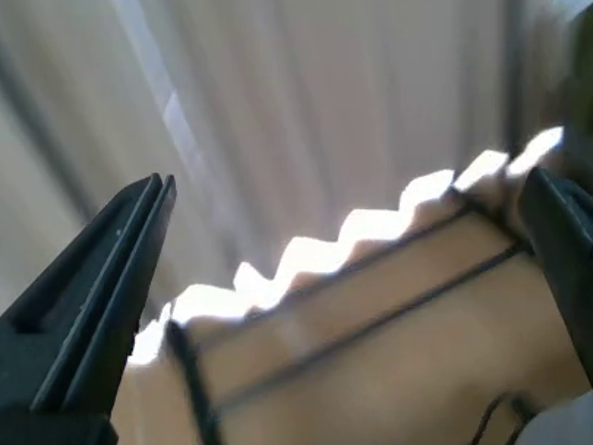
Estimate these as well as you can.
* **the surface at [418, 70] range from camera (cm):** 97.2
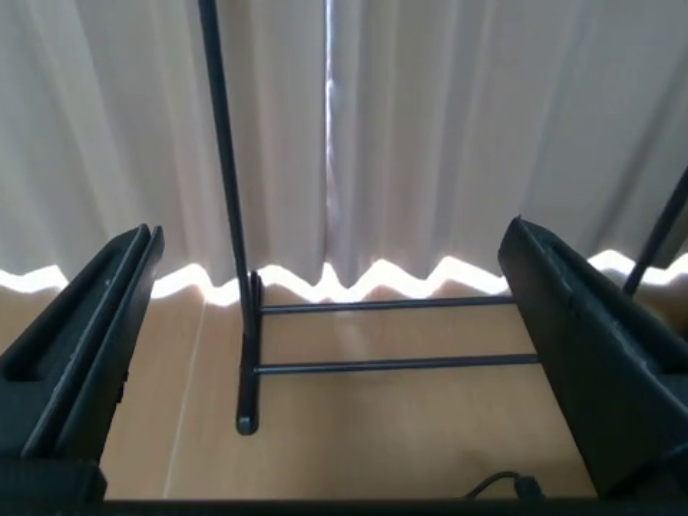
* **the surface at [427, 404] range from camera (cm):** 88.5
